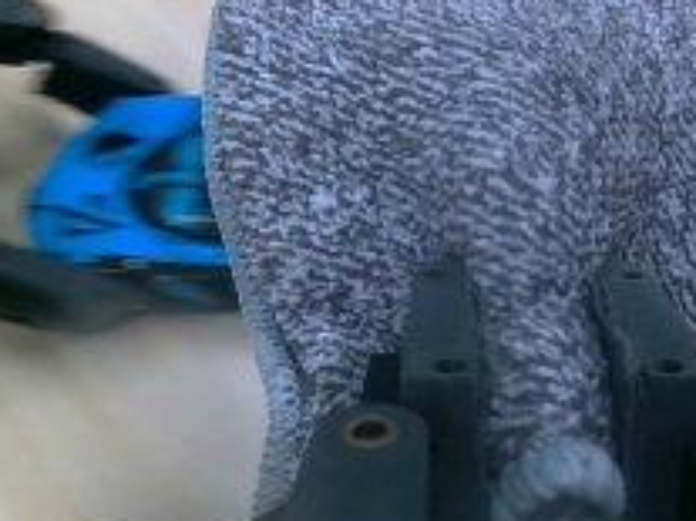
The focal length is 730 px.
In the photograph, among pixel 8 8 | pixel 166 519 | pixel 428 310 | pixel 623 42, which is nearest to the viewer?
pixel 428 310

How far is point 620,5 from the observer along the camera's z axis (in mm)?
108

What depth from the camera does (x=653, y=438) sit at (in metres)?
0.070

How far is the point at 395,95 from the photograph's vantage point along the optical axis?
0.102m

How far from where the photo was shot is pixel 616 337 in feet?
0.254

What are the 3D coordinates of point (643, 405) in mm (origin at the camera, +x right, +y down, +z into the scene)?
(30, 15, 69)

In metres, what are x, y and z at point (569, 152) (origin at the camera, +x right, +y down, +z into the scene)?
(0.030, -0.015, 0.095)

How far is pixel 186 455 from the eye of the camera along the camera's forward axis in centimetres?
19.7

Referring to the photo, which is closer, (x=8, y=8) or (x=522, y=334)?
(x=522, y=334)

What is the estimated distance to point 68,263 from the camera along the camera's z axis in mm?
198

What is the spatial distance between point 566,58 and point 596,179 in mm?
19

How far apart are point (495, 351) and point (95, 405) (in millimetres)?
149

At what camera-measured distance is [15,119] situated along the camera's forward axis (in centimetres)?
26.7

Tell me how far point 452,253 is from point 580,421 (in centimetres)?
2.7

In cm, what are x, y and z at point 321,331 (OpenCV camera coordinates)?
(-0.3, 0.9, 9.7)

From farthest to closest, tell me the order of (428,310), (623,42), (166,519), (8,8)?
(8,8) → (166,519) → (623,42) → (428,310)

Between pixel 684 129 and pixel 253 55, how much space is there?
0.063 m

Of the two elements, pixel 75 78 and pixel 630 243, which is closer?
pixel 630 243

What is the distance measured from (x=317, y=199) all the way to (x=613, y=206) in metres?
0.040

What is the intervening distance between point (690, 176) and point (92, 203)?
0.168 m

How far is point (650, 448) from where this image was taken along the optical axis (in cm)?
7.0

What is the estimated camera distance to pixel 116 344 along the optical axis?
0.217m

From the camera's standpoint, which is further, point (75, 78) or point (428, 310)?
point (75, 78)
